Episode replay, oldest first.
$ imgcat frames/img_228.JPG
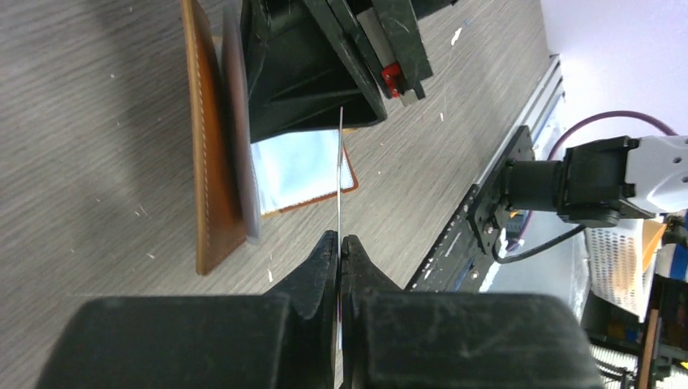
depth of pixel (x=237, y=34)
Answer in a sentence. The estimated depth of pixel (x=237, y=34) from the camera is 4.9 in.
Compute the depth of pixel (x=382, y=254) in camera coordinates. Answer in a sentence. From the viewpoint of this photo, pixel (x=382, y=254) is 11.7 in away.
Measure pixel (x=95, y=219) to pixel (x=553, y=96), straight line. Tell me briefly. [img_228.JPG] The straight-line distance between pixel (x=95, y=219) and pixel (x=553, y=96) is 26.2 in.
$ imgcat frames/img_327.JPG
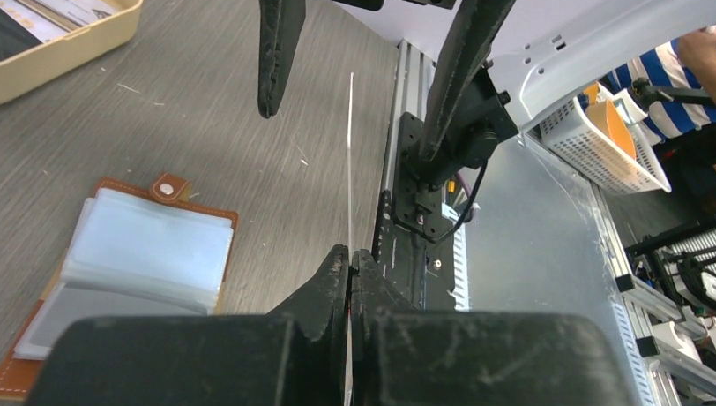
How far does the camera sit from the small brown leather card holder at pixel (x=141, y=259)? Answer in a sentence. The distance from the camera to the small brown leather card holder at pixel (x=141, y=259) is 10.0 in.
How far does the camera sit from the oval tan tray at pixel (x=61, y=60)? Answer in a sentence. The oval tan tray at pixel (x=61, y=60) lies at roughly 11.0 in from the camera.
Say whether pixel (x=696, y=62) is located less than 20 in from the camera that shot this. nope
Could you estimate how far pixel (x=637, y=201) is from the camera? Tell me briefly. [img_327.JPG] Pixel (x=637, y=201) appears at a camera distance of 127.7 in.
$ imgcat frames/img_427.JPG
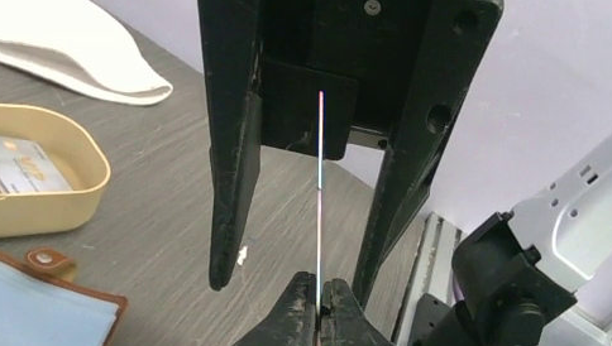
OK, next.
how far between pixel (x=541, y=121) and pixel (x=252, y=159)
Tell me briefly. Straight-line distance, pixel (x=541, y=121) to pixel (x=252, y=159): 21.6 in.
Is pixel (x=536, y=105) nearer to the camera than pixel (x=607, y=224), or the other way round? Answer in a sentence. Comparing pixel (x=607, y=224) and pixel (x=536, y=105), the smaller distance from the camera belongs to pixel (x=607, y=224).
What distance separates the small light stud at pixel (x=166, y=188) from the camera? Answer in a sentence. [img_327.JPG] The small light stud at pixel (x=166, y=188) appears at a camera distance of 11.0 in.
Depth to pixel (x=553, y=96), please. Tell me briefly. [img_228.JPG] The image puts pixel (x=553, y=96) at a depth of 23.3 in.
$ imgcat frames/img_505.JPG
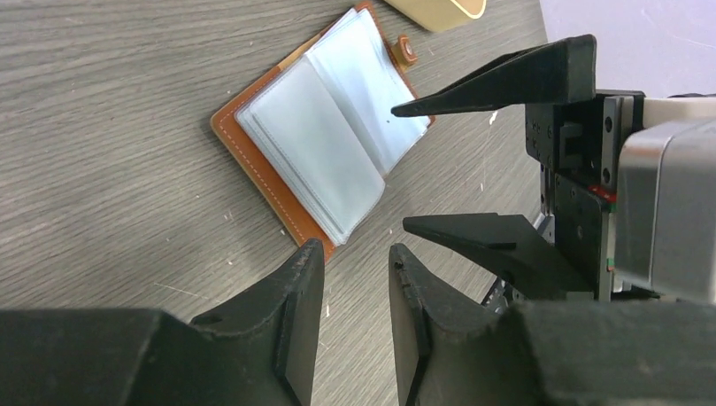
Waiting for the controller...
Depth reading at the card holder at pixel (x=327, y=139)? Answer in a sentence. Relative to the camera, the card holder at pixel (x=327, y=139) sits at a depth of 8.8 in.
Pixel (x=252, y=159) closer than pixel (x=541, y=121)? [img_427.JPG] yep
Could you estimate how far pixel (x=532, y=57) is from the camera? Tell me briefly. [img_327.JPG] The distance between the lens and pixel (x=532, y=57) is 14.6 in.
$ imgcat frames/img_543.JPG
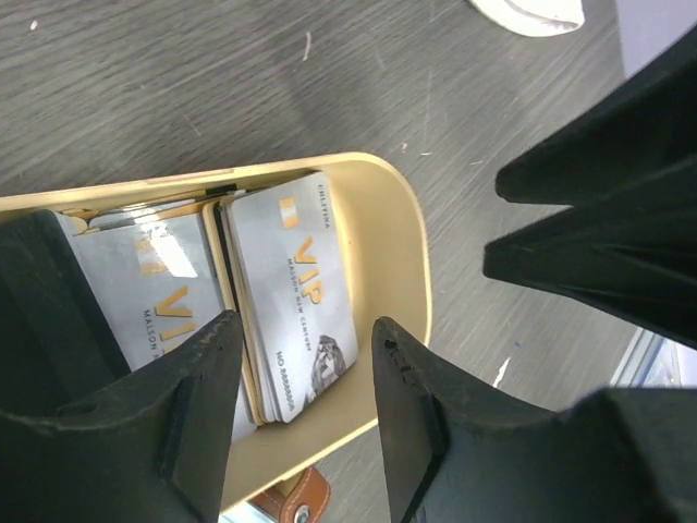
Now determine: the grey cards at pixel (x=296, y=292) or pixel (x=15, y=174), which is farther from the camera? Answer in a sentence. In this photo, of the grey cards at pixel (x=296, y=292) and pixel (x=15, y=174), the more distant one is the grey cards at pixel (x=296, y=292).
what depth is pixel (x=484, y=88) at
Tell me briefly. Measured from the camera, pixel (x=484, y=88) is 11.2 in away.
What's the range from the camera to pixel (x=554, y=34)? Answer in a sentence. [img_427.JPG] Seen from the camera, pixel (x=554, y=34) lies at a depth of 24.8 in.
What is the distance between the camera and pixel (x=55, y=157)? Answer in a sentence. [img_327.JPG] Judging by eye, pixel (x=55, y=157) is 10.5 in from the camera.
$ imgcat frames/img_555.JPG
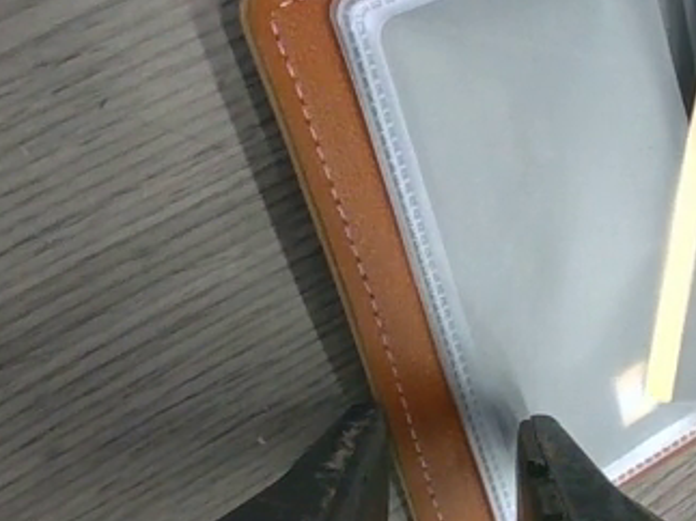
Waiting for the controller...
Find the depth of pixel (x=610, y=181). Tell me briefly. The distance from the camera to pixel (x=610, y=181) is 5.7 in.
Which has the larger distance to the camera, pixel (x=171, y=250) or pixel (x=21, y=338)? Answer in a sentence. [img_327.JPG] Between pixel (x=171, y=250) and pixel (x=21, y=338), the one lying at greater depth is pixel (x=171, y=250).
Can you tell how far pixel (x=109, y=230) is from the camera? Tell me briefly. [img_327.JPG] The depth at pixel (x=109, y=230) is 9.9 in.
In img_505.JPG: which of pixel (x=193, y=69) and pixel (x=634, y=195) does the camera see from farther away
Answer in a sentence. In terms of distance to the camera, between pixel (x=193, y=69) and pixel (x=634, y=195) the larger belongs to pixel (x=193, y=69).
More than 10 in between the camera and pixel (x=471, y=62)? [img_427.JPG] nope
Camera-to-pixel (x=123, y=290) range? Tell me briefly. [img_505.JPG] Pixel (x=123, y=290) appears at a camera distance of 6.1 in.
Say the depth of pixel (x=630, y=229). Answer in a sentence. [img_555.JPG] The estimated depth of pixel (x=630, y=229) from the camera is 5.9 in.
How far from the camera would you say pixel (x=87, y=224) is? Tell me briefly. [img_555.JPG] The image puts pixel (x=87, y=224) at a depth of 5.2 in.
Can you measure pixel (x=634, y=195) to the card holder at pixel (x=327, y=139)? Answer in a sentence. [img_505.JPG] The distance of pixel (x=634, y=195) from the card holder at pixel (x=327, y=139) is about 6.3 in.
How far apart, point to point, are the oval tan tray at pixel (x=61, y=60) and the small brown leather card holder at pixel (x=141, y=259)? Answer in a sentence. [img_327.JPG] In the real scene, the oval tan tray at pixel (x=61, y=60) and the small brown leather card holder at pixel (x=141, y=259) are separated by 6.5 in, point to point.
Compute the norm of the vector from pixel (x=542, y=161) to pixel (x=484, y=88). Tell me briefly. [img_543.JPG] Pixel (x=542, y=161) and pixel (x=484, y=88) sit about 5.3 in from each other.
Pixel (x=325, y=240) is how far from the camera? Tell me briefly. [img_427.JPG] Along the camera's viewing axis, pixel (x=325, y=240) is 22.0 in out.
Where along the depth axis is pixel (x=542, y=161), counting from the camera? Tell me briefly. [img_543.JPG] The image puts pixel (x=542, y=161) at a depth of 6.6 in.
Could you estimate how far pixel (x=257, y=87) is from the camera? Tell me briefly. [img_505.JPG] Along the camera's viewing axis, pixel (x=257, y=87) is 7.8 in out.
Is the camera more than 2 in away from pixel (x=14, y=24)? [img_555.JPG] yep
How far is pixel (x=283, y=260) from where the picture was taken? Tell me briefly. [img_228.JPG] The camera is separated from pixel (x=283, y=260) by 8.9 in.
